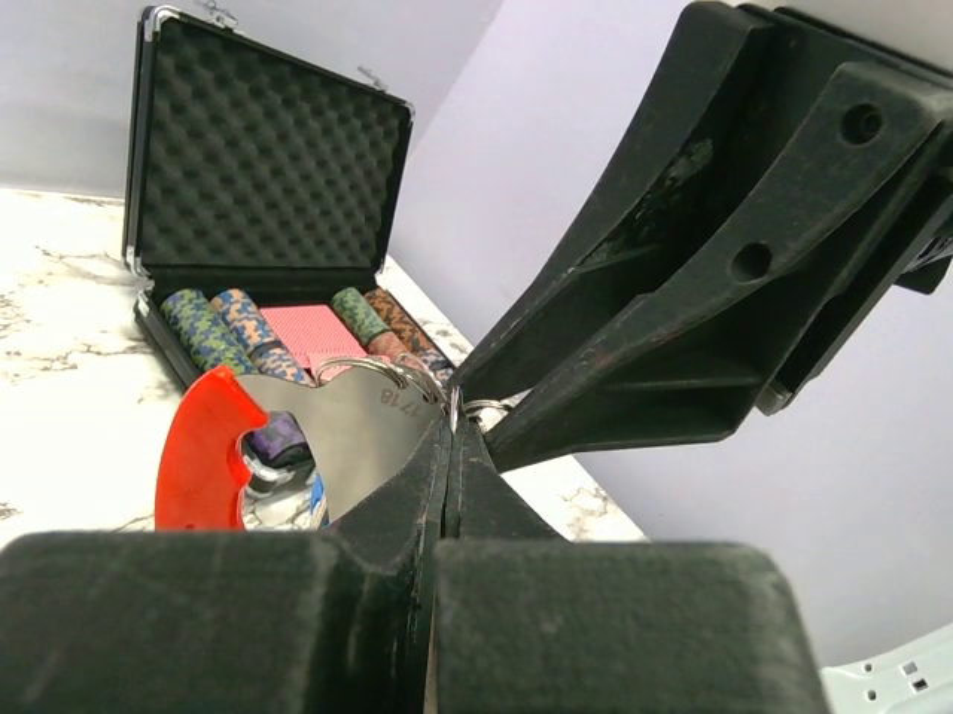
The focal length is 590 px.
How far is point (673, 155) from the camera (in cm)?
13.7
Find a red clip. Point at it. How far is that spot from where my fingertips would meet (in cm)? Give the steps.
Where the fingertips would meet: at (455, 437), depth ≈ 14.9 cm
Red clip: at (203, 472), depth ≈ 16.4 cm
Ahead = object depth − fingertip depth = 16.4 − 14.9 = 1.5 cm
Right of the fingertips ≈ -7.2 cm
Down from the fingertips ≈ 1.2 cm
Straight-line distance = √(ahead² + right² + down²) = √(1.5² + (-7.2)² + 1.2²) = 7.5 cm
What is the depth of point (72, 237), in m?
0.524
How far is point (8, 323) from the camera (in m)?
0.423
